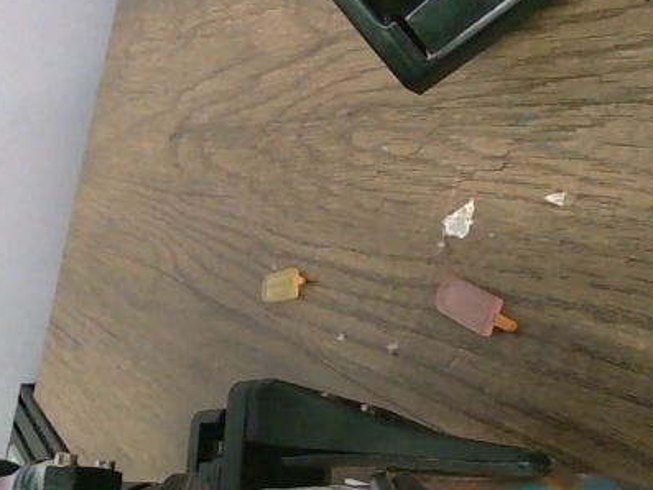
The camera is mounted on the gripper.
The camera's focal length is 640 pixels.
3D distance between the surface at (43, 263) and the surface at (477, 250): 0.58m
the surface at (43, 263) distance from viewpoint: 0.69m
direct distance the surface at (130, 323)–the surface at (290, 446): 0.34m
the surface at (639, 145) depth: 0.21m
